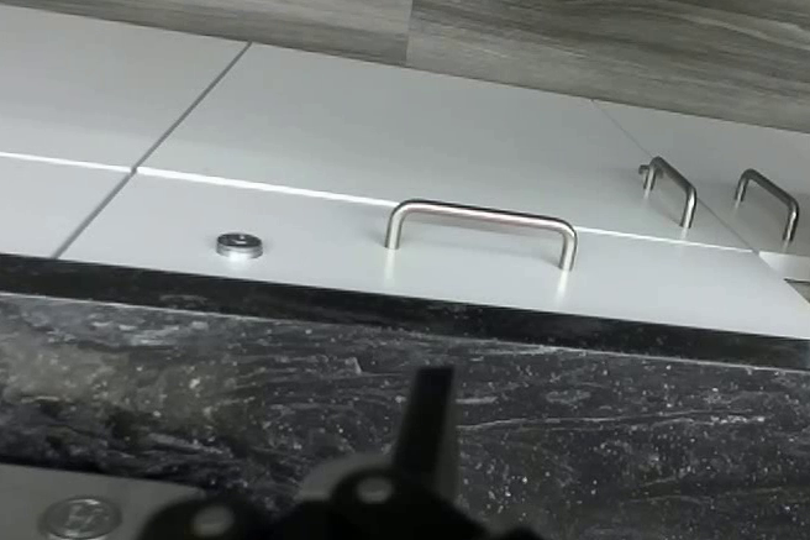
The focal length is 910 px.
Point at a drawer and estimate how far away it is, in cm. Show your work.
Pixel: (643, 279)
Opposite edges: (97, 216), (798, 294)
Apparent size = √((798 − 97)² + (294 − 216)²) = 705 px
Real size ≈ 41.2 cm
Depth = focal length × real size ÷ apparent size = 910 × 41.2 ÷ 705 = 53.2 cm
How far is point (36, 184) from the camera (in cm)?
50.5
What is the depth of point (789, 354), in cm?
44.7
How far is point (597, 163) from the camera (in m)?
0.817
